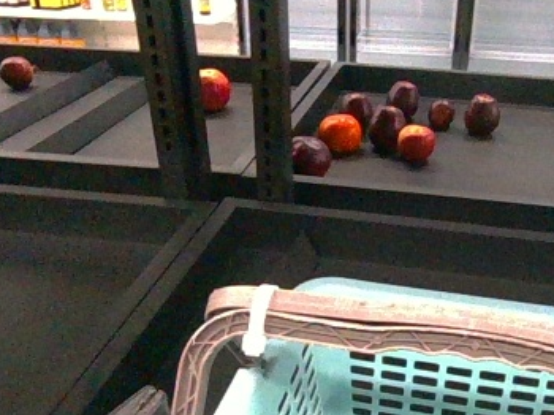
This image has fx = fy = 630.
Question: The orange fruit at [339, 130]: how wide? Tell me briefly.
Answer: Something like 8.8 centimeters.

Question: Would you say the handle at [382, 325] or the orange fruit at [339, 130] is farther from the camera? Answer in a sentence.
Answer: I'd go with the orange fruit.

Question: how far the orange fruit at [339, 130] from the handle at [382, 325]
Tell me briefly.
Answer: 99.3 centimeters or so.

